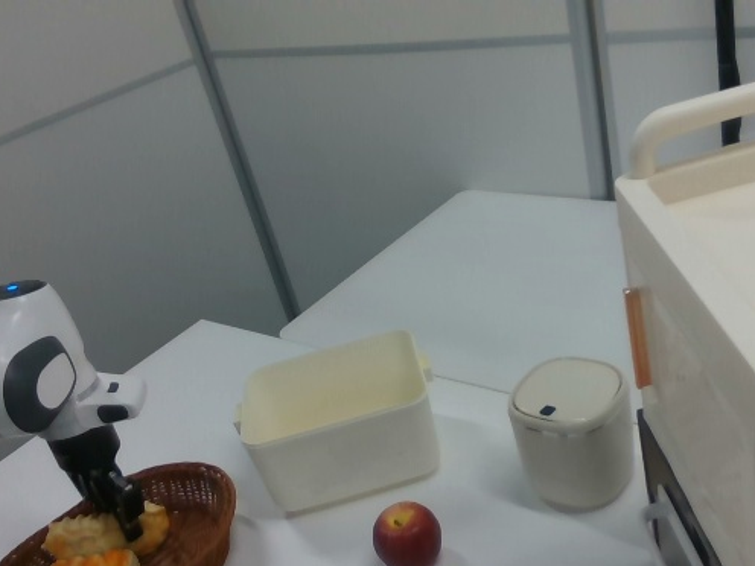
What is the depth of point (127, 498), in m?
1.108
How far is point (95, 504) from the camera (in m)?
1.179
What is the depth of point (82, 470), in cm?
109.5
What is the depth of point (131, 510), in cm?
113.9
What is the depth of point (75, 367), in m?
1.043
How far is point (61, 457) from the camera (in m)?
1.087
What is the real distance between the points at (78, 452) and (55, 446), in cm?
2.7
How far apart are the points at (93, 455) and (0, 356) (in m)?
0.195
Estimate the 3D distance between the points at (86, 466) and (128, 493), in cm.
5.9
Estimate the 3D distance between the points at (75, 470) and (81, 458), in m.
0.020
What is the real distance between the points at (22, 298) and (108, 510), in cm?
33.7
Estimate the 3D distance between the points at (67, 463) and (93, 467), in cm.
2.9
